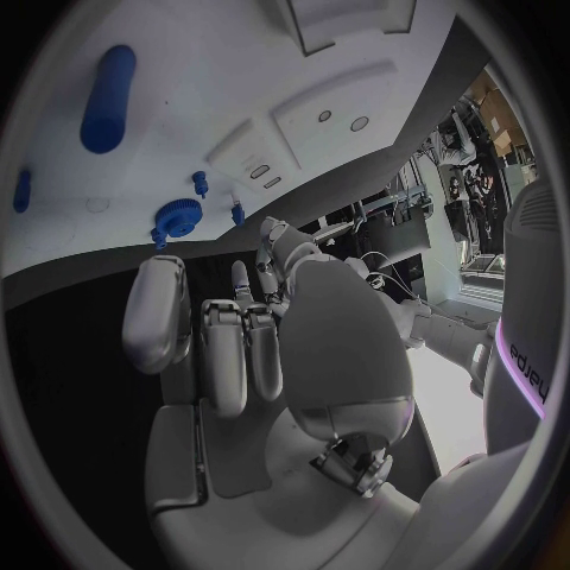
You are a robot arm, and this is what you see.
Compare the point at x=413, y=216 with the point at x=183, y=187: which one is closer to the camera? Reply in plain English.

The point at x=183, y=187 is the nearer one.

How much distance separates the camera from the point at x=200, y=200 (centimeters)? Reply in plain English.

Around 17.4 cm.

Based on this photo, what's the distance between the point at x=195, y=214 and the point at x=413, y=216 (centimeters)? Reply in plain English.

Estimated: 167.7 cm.

